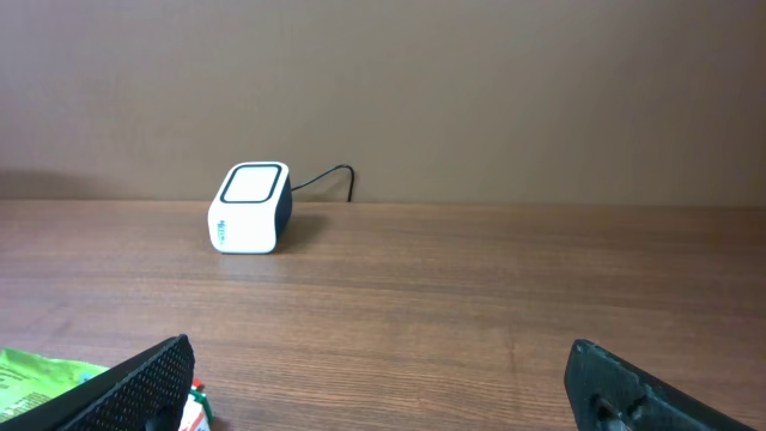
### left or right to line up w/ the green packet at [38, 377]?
Left.

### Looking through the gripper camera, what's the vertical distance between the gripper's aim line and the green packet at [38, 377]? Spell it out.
Seventeen centimetres down.

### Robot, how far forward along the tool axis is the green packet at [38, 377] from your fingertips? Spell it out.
Fifteen centimetres.

